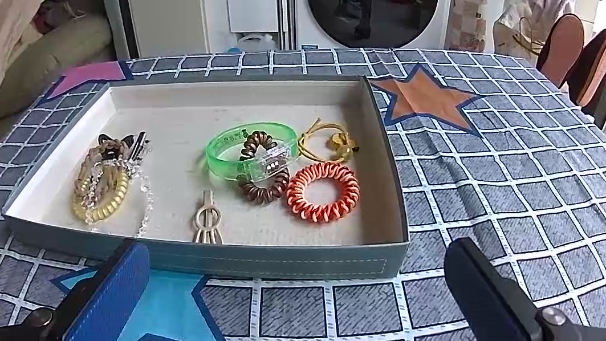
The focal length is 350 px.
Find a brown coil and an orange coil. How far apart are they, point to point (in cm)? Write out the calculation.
Brown coil: pixel (255, 194), depth ~ 25.5 cm
Orange coil: pixel (322, 170), depth ~ 27.0 cm
Offset in the image plane ~ 5.2 cm
Depth offset = 27.0 - 25.5 = 1.5 cm
Total distance = sqrt(offset in the image plane**2 + depth offset**2) = sqrt(5.2**2 + 1.5**2) = 5.4 cm
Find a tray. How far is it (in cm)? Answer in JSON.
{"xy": [43, 209], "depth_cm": 24.4}
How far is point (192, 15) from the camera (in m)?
1.02
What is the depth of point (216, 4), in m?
1.16
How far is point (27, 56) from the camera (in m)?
0.80
